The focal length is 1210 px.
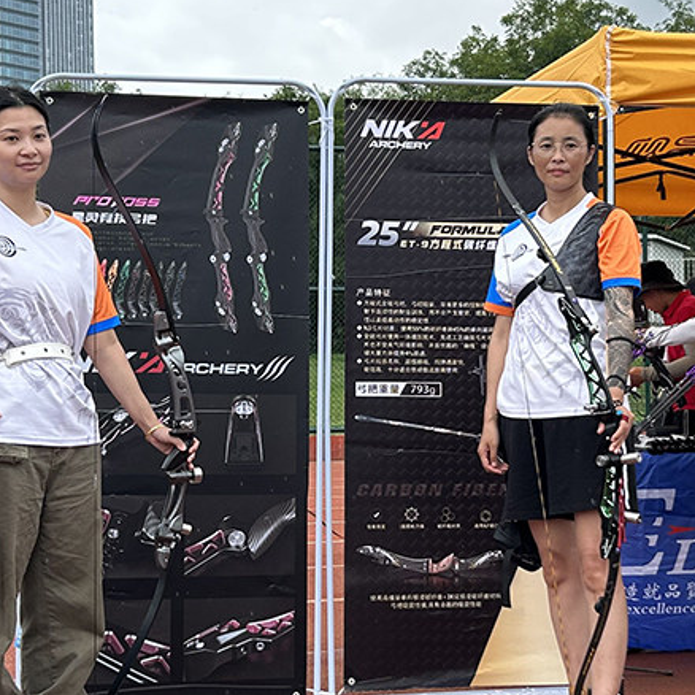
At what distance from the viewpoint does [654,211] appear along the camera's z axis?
334 inches

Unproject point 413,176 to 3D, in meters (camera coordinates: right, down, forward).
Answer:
(0.25, -0.65, 4.66)

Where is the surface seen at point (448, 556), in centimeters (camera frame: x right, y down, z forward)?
(39, 81, 467)

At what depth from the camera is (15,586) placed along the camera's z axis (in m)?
3.52

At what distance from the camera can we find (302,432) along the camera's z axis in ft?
14.8

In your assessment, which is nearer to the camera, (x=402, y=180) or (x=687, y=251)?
(x=402, y=180)

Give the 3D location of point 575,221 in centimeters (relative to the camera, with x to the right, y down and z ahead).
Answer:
(75, -41, 401)

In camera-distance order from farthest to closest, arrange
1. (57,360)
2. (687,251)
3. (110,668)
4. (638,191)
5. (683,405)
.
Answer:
(687,251) > (638,191) > (683,405) > (110,668) > (57,360)

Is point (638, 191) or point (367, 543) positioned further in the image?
point (638, 191)

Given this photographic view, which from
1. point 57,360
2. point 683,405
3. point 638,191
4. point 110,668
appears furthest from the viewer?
point 638,191

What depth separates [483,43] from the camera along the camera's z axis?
111 feet

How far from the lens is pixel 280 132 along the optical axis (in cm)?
455

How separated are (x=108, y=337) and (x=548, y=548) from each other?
159cm

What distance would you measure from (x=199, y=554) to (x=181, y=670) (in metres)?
0.44

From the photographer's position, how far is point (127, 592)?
4378 mm

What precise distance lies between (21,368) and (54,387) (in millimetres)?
112

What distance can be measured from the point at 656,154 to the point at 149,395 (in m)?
4.09

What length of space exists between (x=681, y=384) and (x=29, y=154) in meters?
3.26

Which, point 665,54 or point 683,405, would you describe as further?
point 683,405

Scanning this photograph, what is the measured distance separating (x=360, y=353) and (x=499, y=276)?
2.36ft

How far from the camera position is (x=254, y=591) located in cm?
448

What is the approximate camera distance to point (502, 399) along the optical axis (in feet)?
13.3

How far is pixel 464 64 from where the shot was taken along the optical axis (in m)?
34.4
